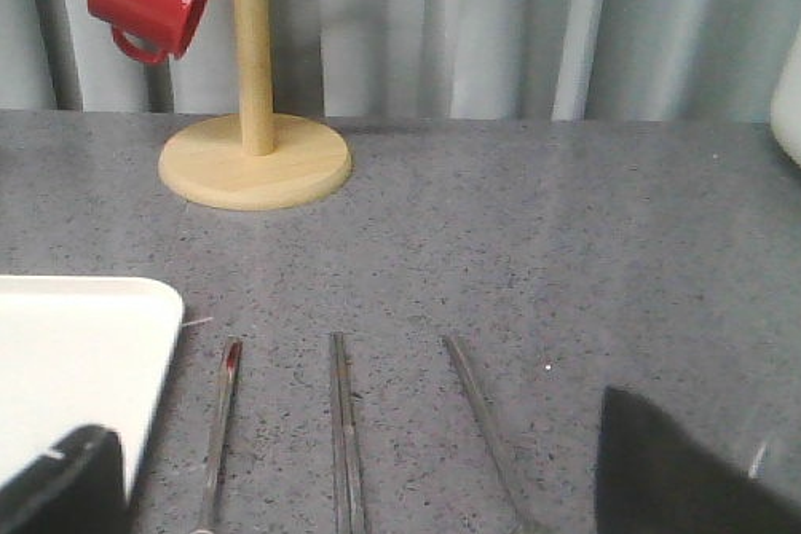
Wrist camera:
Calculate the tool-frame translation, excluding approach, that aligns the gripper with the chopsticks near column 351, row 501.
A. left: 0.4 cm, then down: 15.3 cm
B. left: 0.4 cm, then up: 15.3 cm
A
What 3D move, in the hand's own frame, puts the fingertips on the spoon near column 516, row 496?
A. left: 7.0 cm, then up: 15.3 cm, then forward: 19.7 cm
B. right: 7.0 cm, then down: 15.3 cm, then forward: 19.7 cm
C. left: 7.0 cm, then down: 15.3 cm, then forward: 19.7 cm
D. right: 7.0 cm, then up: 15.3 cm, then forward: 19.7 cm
B
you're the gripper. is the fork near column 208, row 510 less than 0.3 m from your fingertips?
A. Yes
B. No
A
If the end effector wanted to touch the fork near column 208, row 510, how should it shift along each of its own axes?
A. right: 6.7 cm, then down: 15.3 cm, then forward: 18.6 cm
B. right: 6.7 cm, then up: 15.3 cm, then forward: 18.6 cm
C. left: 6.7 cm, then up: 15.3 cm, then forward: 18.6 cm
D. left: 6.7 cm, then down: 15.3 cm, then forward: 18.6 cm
D
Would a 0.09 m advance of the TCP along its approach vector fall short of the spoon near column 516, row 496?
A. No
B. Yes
B
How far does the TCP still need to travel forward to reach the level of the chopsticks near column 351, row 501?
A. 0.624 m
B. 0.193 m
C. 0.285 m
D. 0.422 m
B
